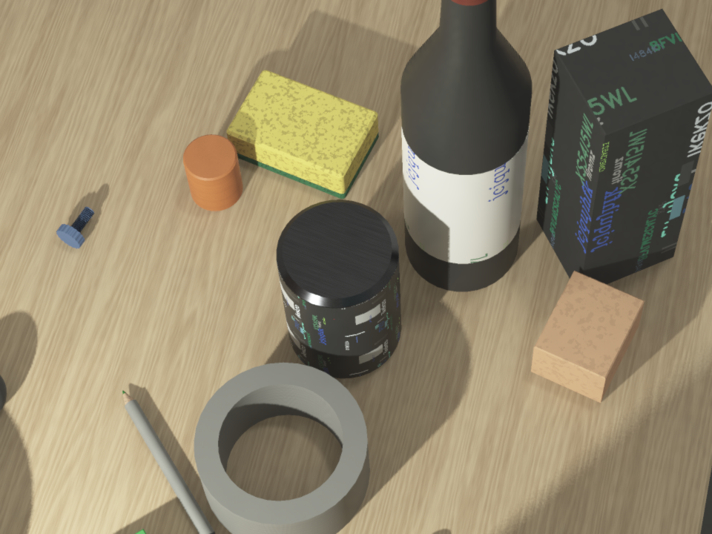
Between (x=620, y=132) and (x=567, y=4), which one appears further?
(x=567, y=4)

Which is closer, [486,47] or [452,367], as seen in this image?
[486,47]

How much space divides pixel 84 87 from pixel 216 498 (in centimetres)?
35.1

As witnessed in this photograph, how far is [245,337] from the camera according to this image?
1147mm

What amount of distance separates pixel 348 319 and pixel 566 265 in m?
0.18

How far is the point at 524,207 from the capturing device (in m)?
1.18

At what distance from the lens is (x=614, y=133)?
0.98 metres

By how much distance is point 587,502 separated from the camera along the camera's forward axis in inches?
42.69

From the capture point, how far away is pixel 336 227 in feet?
3.47

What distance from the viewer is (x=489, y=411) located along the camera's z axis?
1115mm

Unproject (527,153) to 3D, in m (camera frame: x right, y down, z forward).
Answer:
(0.118, -0.078, 1.204)

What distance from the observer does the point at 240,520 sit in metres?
1.04

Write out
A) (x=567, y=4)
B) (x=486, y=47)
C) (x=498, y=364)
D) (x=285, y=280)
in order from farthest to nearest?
(x=567, y=4), (x=498, y=364), (x=285, y=280), (x=486, y=47)

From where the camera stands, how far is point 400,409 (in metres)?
1.12

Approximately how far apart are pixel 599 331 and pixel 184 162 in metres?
0.30

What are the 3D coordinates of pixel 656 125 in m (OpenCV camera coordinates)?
(0.170, -0.080, 0.992)

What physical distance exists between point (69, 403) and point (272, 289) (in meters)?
0.15
